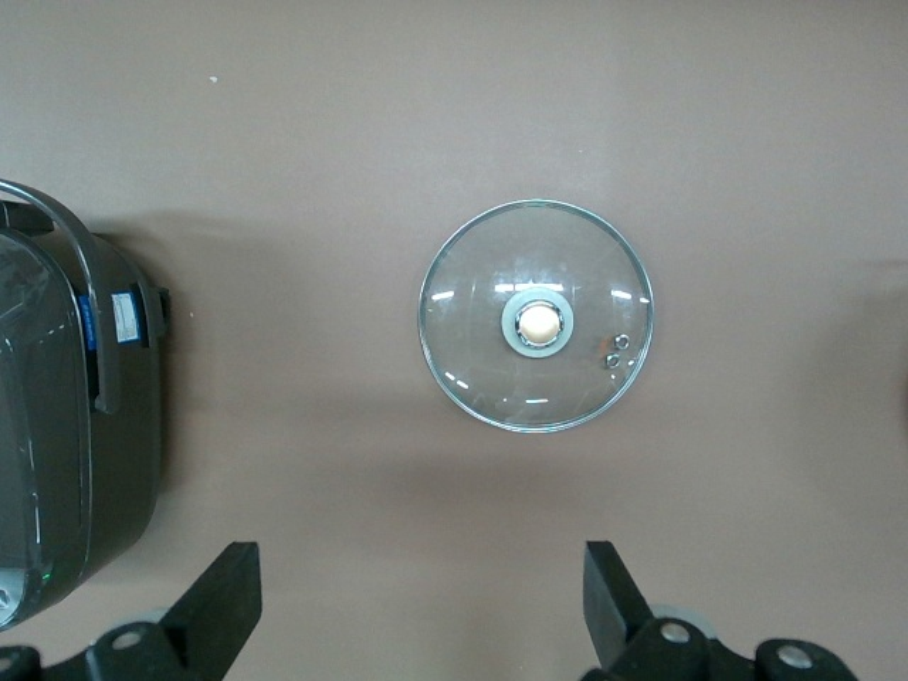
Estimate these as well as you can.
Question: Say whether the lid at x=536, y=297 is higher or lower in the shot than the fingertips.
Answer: higher

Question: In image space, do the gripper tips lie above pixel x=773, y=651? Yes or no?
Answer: yes

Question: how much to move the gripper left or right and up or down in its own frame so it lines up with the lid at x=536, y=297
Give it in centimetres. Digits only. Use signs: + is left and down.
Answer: -8.5, -7.7

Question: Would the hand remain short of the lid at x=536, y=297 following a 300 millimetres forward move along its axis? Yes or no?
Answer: yes

